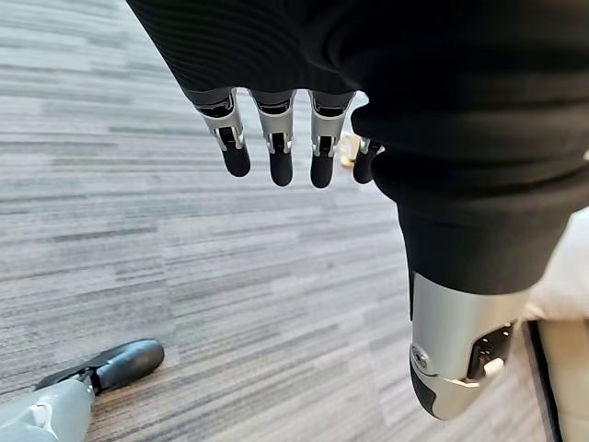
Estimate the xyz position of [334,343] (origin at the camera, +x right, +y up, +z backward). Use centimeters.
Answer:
(8.7, -27.4, -74.3)

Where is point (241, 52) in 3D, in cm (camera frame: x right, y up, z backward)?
(-1.5, 4.8, -7.4)

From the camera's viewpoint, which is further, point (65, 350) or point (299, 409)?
point (299, 409)

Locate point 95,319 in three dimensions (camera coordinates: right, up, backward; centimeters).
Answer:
(-37.2, -15.1, -52.3)

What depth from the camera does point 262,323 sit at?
655mm

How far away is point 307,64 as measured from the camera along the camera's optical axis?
0.077 m

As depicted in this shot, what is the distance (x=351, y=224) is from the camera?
33.08 inches

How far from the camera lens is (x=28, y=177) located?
0.522 metres

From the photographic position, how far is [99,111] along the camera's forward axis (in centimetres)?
59.5

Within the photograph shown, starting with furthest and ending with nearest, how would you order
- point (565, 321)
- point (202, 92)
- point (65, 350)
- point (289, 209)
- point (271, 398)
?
point (565, 321), point (289, 209), point (271, 398), point (65, 350), point (202, 92)

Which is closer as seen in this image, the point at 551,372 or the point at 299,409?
the point at 299,409

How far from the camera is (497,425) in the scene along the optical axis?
105.0 centimetres

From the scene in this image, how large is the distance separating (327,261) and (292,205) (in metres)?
0.176

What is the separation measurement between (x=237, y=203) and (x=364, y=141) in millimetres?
566

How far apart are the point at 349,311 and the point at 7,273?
27.88 inches

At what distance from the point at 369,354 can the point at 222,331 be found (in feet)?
1.373

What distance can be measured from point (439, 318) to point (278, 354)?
2.125ft

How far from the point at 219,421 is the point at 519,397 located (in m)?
1.230

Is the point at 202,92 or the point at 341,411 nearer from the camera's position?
the point at 202,92

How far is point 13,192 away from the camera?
1.662 feet

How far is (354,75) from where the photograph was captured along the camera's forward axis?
0.059 meters

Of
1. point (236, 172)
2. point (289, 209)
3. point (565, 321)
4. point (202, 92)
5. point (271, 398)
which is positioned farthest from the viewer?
point (565, 321)

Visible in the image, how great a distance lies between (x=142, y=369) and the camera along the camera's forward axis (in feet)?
1.605
